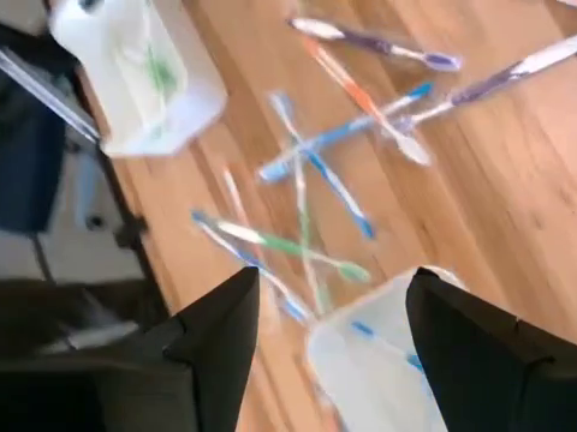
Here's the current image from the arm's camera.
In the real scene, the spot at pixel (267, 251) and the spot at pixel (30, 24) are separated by 442mm, point to point.
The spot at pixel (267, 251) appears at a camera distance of 426mm.
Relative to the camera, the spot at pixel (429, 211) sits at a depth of 354mm.
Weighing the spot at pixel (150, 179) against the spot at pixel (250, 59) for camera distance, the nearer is the spot at pixel (250, 59).
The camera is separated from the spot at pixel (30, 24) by 520mm.
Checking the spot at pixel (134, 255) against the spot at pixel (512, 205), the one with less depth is the spot at pixel (512, 205).
